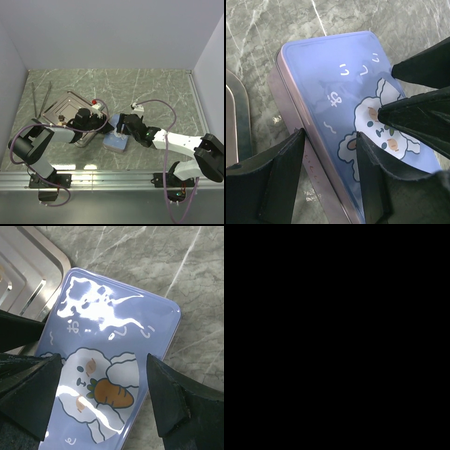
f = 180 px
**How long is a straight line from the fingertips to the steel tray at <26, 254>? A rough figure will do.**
approx. 0.22 metres

